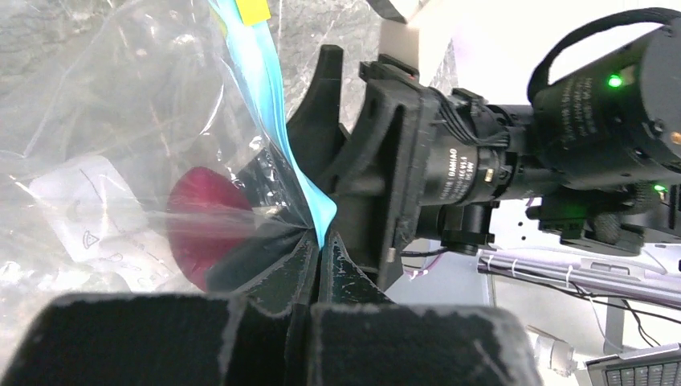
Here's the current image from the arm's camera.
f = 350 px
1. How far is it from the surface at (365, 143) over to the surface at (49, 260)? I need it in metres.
Around 0.255 m
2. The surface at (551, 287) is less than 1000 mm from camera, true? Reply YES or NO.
YES
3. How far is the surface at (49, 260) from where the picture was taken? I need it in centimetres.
Around 24.6 cm
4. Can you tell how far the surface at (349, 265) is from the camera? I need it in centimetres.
Around 10.0 cm
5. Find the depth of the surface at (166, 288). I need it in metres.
Around 0.301 m
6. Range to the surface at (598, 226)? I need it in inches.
Around 7.8 in
